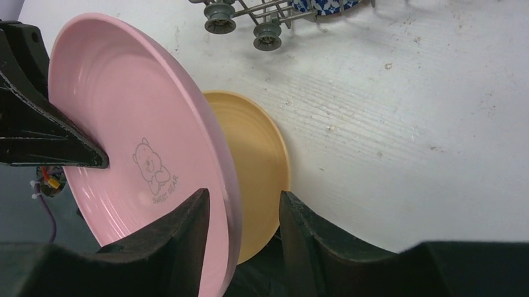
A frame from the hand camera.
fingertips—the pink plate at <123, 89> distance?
The gap between the jaw tips and the pink plate at <123, 89> is about 11.8 cm.
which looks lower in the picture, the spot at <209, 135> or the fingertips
In the picture, the fingertips appear lower than the spot at <209, 135>.
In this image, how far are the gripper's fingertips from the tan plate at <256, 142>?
The separation between the fingertips and the tan plate at <256, 142> measures 17.2 cm.
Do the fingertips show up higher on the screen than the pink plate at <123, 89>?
No.
